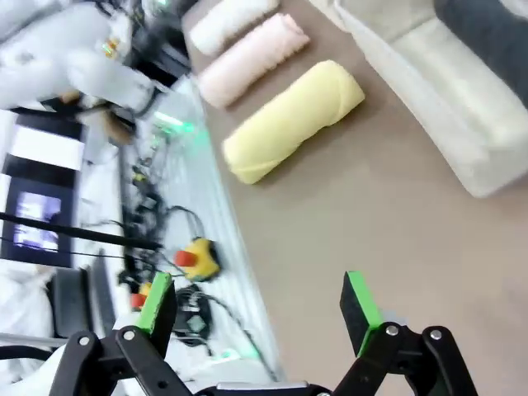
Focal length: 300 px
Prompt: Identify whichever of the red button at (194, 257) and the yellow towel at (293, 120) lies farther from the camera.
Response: The red button

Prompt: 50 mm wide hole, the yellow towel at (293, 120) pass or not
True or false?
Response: False

